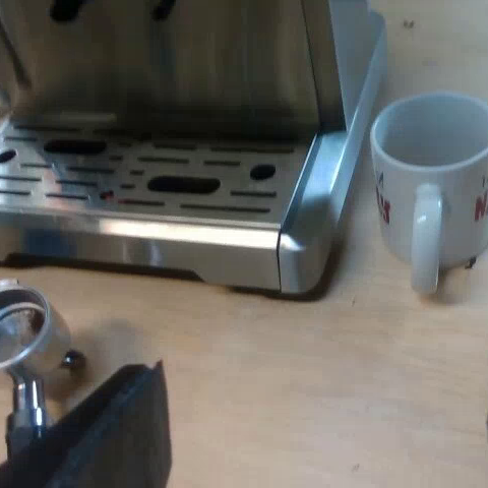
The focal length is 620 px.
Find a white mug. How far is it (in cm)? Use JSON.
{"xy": [436, 173], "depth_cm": 36.9}
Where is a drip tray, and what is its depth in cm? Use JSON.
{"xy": [143, 183], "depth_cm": 45.8}
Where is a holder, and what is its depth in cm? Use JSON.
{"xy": [15, 336], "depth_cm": 39.2}
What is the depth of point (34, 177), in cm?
48.2
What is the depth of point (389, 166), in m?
0.381
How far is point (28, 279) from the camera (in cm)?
48.9
